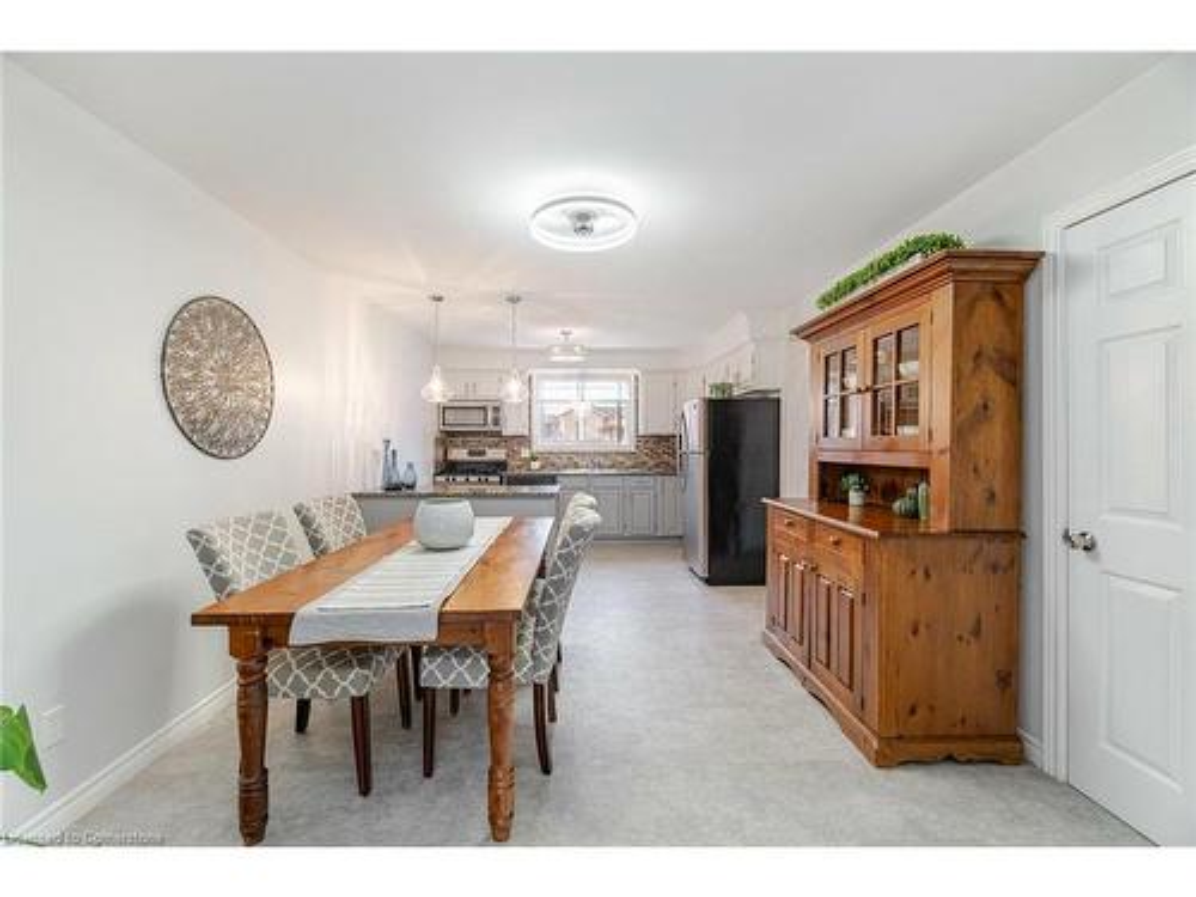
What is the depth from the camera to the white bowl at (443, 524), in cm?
265.6
